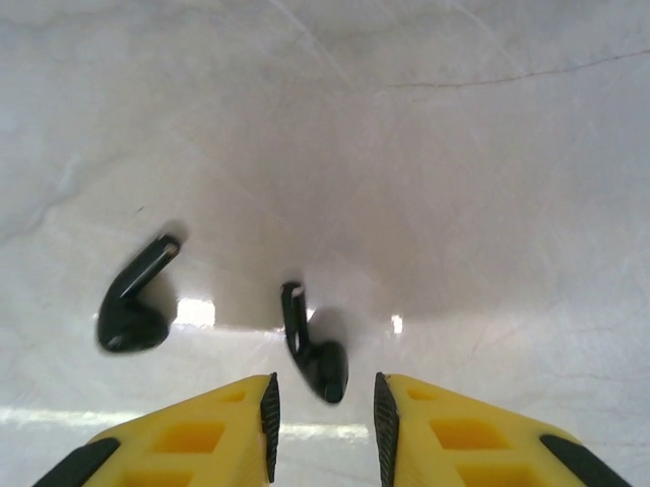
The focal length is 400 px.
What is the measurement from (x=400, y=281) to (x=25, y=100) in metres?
0.09

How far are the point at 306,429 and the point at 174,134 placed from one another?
9.3 centimetres

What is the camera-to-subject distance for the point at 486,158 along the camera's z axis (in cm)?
9.3

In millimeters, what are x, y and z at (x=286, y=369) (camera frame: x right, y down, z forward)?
(-9, 35, 113)

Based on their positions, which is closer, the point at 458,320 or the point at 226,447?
the point at 226,447

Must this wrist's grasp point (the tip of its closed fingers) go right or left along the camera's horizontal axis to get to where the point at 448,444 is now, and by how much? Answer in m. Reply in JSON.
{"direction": "right", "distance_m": 0.021}

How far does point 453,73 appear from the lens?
8.5 centimetres

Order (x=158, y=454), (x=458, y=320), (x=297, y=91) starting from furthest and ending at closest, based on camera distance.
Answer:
1. (x=458, y=320)
2. (x=297, y=91)
3. (x=158, y=454)

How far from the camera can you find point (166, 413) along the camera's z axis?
0.232 ft

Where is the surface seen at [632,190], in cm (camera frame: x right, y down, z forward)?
(7.7, -1.4, 9.8)

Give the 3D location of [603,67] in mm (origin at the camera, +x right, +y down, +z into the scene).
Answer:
(62, -39, 86)

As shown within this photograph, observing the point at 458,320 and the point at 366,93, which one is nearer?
the point at 366,93

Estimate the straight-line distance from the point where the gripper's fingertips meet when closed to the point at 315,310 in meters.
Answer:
0.02

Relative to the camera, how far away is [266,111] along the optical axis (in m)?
0.09

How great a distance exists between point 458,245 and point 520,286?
0.074 feet

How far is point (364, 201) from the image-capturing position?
9.5 cm

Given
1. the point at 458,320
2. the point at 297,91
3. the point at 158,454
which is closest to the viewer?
the point at 158,454

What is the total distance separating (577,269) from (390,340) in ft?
0.17

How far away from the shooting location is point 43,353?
0.351 feet

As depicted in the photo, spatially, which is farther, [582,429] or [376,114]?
[582,429]

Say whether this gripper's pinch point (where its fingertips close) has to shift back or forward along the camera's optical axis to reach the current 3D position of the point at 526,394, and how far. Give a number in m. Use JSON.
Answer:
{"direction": "forward", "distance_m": 0.029}

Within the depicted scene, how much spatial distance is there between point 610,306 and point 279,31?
11.3 cm

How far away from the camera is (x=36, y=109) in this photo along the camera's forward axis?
84 mm

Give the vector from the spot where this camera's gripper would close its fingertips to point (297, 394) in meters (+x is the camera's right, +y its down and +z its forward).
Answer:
(-0.008, 0.009, 0.024)

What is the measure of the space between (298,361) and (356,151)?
2.23 inches

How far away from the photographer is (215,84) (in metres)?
0.08

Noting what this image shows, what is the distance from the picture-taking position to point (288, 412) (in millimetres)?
119
